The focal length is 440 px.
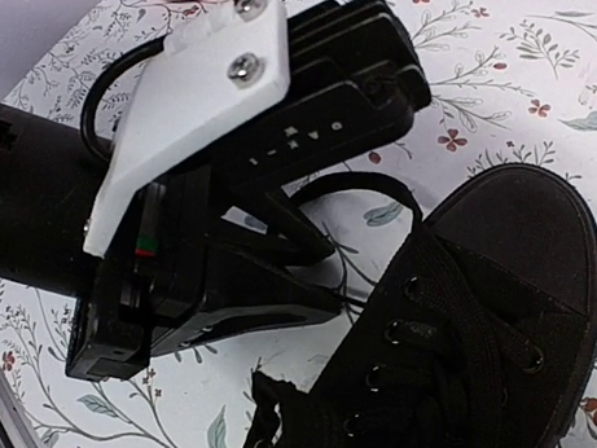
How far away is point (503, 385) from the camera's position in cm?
12.0

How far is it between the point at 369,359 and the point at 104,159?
0.337 feet

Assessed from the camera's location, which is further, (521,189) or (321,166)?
(521,189)

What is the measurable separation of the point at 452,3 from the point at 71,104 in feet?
1.068

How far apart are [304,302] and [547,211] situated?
9.5 cm

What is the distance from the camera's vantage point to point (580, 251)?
0.423 feet

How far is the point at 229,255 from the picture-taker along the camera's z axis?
13.4 centimetres

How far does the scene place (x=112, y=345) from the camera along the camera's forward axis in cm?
10.3

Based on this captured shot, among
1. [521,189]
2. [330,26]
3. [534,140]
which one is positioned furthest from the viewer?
[534,140]

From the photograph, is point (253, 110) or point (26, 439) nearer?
point (253, 110)

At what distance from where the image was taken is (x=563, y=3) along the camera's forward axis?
241mm

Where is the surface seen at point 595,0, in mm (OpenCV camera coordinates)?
(209, -156, 235)

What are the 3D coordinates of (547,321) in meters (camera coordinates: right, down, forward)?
(0.079, 0.031, 0.123)

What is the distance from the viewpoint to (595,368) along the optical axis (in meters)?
0.144

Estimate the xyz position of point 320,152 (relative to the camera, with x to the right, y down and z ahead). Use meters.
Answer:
(0.005, -0.015, 0.094)

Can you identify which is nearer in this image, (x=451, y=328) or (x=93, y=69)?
(x=451, y=328)

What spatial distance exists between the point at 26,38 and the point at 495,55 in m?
0.550

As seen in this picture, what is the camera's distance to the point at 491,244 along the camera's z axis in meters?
0.139

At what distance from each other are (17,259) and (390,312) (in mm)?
120

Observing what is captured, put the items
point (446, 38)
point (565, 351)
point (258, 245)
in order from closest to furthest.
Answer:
point (565, 351) < point (258, 245) < point (446, 38)

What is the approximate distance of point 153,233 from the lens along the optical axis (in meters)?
0.118

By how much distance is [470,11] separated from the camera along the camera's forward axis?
260mm

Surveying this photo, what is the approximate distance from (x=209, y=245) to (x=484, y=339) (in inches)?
3.49
